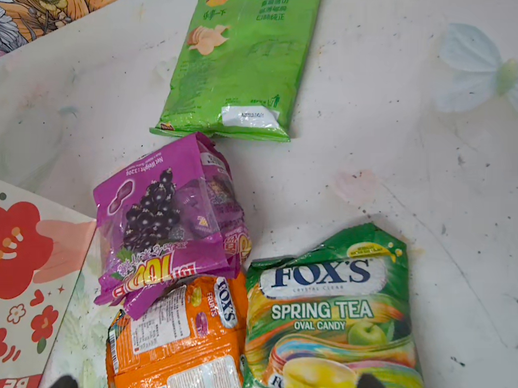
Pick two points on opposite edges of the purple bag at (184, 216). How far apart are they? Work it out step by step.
Actual size: about 12.8 cm
Endpoints: (102, 252), (234, 196)
Size in the image = sqrt((234 - 102)^2 + (252 - 196)^2) = 143 px
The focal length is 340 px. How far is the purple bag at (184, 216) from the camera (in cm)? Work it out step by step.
Depth = focal length * actual size / size in the image = 340 * 12.8 / 143 = 30.4 cm
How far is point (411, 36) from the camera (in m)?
0.319
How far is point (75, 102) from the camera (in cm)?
54.5
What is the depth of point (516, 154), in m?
0.253
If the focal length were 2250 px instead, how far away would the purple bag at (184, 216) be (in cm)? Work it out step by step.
Depth = focal length * actual size / size in the image = 2250 * 12.8 / 143 = 201.4 cm
